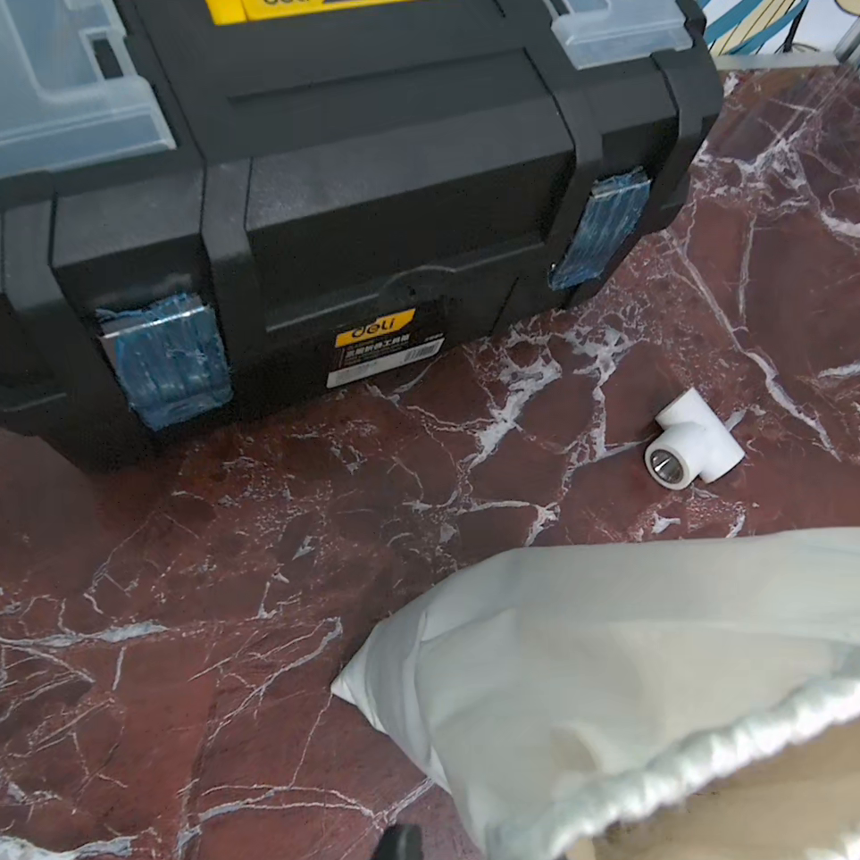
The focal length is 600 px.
how far left or right do the fingers have to go to be in line with the small white pipe fitting seen at (x=693, y=451) 16.4 cm to the right
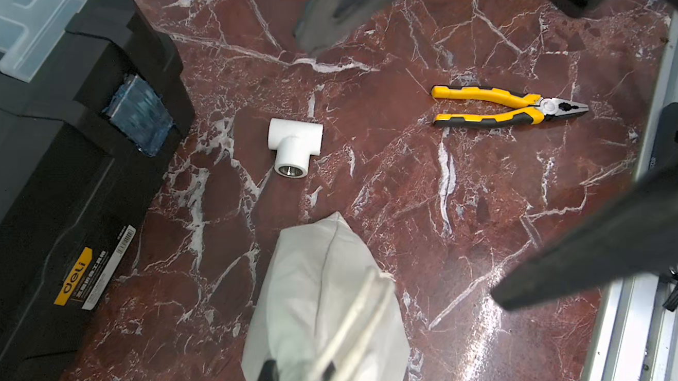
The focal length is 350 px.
how far left or right do the fingers have to go to be in line with the toolbox seen at (x=0, y=125) 20.7 cm to the left
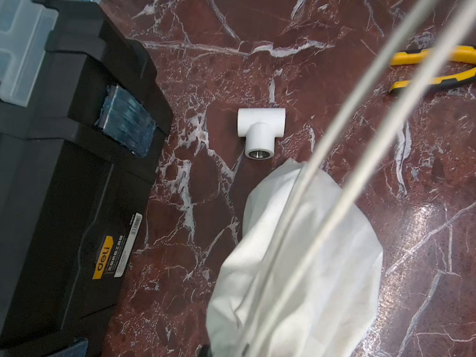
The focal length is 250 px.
how far left or right do the fingers have to go to be in line with the small white pipe fitting seen at (x=260, y=122) 4.6 cm to the right
